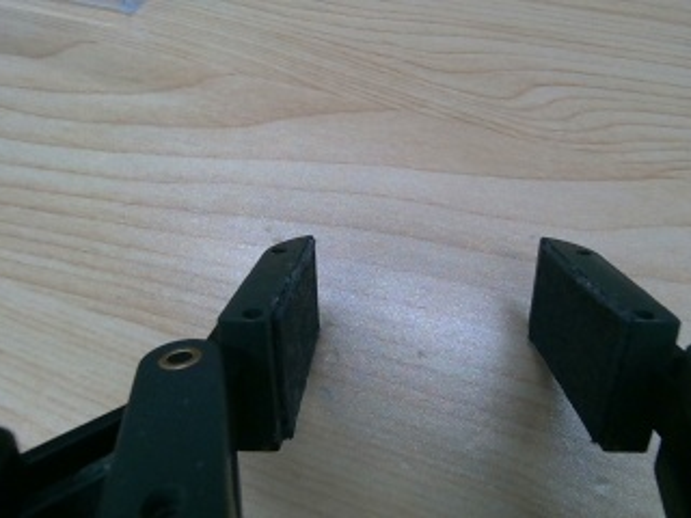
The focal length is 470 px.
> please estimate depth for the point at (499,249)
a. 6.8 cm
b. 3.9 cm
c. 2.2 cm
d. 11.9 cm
d
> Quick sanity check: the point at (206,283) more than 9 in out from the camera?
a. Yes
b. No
b
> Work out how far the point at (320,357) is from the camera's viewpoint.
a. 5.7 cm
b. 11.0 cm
b
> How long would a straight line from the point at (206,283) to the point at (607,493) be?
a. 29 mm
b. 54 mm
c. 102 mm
c
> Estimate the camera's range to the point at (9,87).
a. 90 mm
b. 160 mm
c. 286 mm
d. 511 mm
b
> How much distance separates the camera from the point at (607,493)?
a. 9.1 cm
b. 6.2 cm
a
